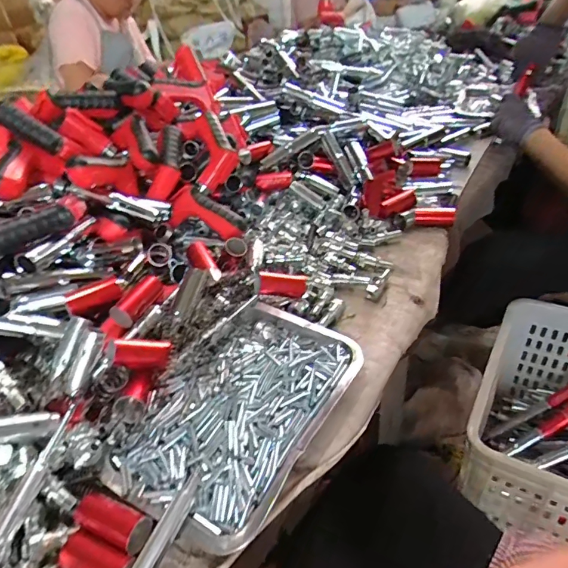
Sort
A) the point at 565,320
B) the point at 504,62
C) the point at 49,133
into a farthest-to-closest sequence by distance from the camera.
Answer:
the point at 504,62 > the point at 565,320 > the point at 49,133

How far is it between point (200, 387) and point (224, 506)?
119mm

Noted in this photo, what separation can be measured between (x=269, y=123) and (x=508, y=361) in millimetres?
795

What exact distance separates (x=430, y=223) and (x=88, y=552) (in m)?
0.64

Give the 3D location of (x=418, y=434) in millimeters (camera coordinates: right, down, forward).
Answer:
(296, 331, 970)

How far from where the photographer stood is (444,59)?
1.43 m

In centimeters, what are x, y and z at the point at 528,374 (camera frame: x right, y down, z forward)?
(59.2, 21.8, 106.7)

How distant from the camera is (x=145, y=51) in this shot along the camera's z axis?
1.81 metres

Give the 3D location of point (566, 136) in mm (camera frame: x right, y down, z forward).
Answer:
(1396, -730, 2183)

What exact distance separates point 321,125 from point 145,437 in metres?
0.67

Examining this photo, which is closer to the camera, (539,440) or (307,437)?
(307,437)

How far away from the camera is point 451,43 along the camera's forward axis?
1521 mm

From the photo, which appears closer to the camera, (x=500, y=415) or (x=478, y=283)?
(x=500, y=415)

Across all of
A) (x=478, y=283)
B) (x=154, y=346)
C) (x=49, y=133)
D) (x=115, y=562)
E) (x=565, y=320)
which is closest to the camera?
(x=115, y=562)

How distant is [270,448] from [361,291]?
278 millimetres

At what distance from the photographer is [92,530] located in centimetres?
37.6

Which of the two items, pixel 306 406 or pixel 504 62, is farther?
pixel 504 62

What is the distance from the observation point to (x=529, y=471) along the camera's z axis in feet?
2.17

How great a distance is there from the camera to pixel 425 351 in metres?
1.12

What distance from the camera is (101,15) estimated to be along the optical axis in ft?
5.31

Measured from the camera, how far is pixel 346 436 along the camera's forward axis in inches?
17.83

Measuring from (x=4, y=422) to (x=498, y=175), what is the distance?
956 millimetres

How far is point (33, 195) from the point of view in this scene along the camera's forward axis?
62.4cm
